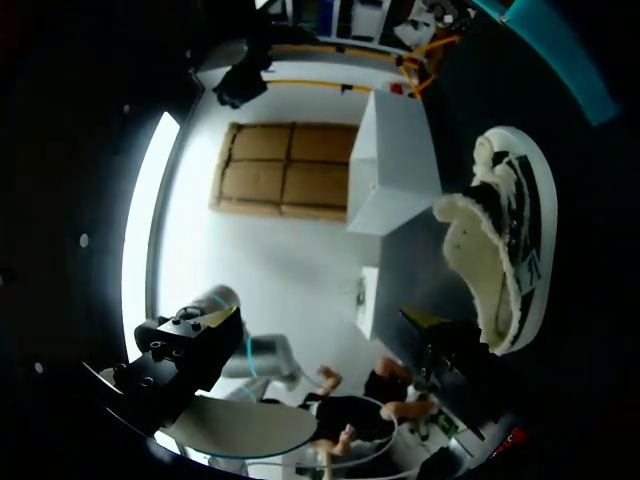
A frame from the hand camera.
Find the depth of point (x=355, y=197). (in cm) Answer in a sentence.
Measured from the camera, point (x=355, y=197) is 75 cm away.
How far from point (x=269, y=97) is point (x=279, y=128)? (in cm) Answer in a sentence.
Measured in 3D, the distance from point (x=279, y=128) to point (x=269, y=97) is 56 cm.
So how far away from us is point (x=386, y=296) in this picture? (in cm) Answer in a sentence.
The distance between the camera and point (x=386, y=296) comes out to 64 cm.
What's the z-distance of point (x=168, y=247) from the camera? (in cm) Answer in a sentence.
Seen from the camera, point (x=168, y=247) lies at a depth of 162 cm.
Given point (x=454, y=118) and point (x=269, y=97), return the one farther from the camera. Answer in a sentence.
Between point (x=454, y=118) and point (x=269, y=97), the more distant from the lens is point (x=269, y=97).
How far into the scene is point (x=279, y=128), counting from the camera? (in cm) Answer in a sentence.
From the viewpoint of this photo, point (x=279, y=128) is 159 cm away.
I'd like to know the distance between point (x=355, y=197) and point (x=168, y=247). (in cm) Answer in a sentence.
As the crow flies, point (x=355, y=197) to point (x=168, y=247) is 179 cm.
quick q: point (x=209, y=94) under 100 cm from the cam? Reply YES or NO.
NO
